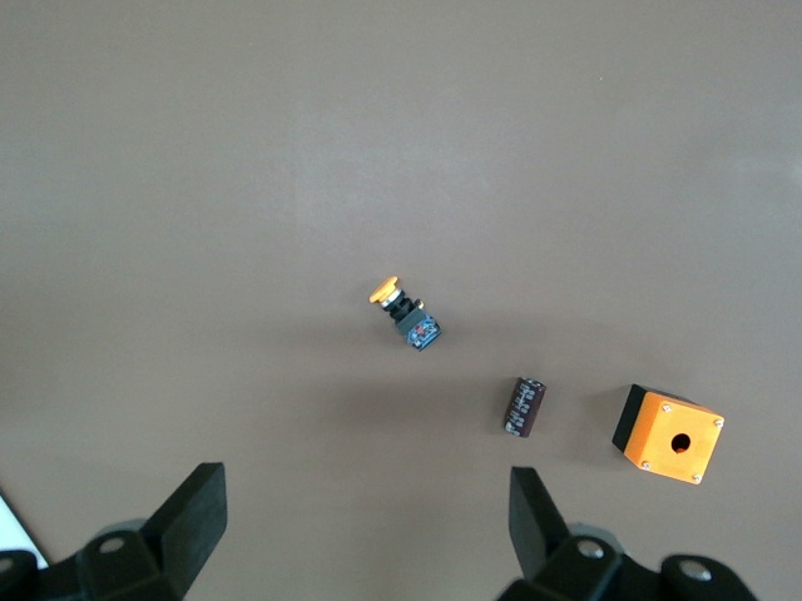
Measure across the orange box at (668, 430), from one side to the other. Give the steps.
Actual size ≈ 8.3 cm
Edge pixels: (654, 473), (679, 398)
Size in pixels = √((679 - 654)² + (473 - 398)²) = 79 px
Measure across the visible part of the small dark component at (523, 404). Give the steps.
Actual size ≈ 6.5 cm
Edge pixels: (512, 435), (533, 380)
Size in pixels = √((533 - 512)² + (435 - 380)²) = 59 px
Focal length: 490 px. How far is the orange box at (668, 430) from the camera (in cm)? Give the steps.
Depth = focal length · actual size / size in pixels = 490 · 8.3 / 79 = 51.5 cm
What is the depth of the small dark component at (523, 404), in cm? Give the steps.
Depth = focal length · actual size / size in pixels = 490 · 6.5 / 59 = 54.0 cm
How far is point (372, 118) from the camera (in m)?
0.511
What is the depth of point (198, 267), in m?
0.529
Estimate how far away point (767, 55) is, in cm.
51.1
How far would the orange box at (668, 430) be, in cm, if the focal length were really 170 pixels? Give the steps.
Depth = focal length · actual size / size in pixels = 170 · 8.3 / 79 = 17.9 cm
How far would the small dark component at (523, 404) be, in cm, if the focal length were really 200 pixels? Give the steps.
Depth = focal length · actual size / size in pixels = 200 · 6.5 / 59 = 22.0 cm
